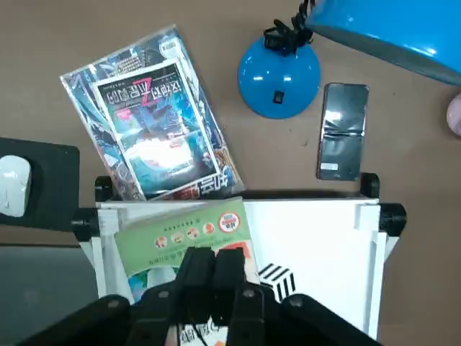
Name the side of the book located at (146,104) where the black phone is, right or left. right
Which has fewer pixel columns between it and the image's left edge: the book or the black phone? the book
